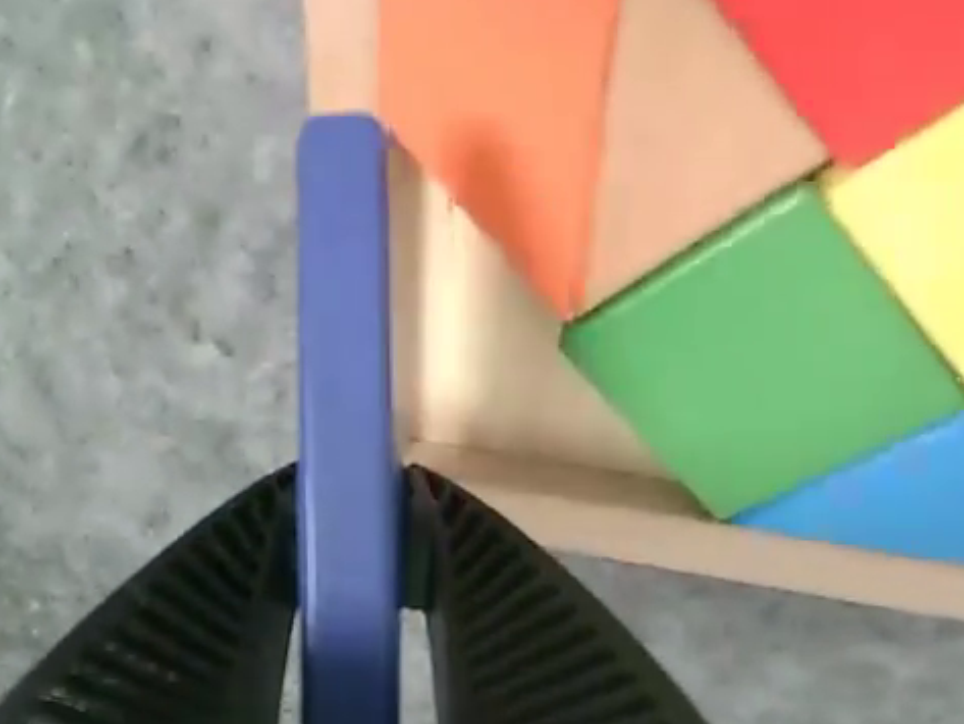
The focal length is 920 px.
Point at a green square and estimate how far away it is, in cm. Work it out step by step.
Position in the image: (765, 364)
Opposite edges: (646, 441), (888, 290)
Size in the image = sqrt((888 - 646)^2 + (441 - 290)^2) = 285 px
Real size: about 3.6 cm
Distance = focal length * real size / size in the image = 920 * 3.6 / 285 = 11.6 cm
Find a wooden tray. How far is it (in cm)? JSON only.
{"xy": [498, 415], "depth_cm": 14.4}
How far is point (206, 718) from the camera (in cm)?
8.4
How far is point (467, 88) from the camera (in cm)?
11.2
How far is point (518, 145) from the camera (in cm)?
11.4
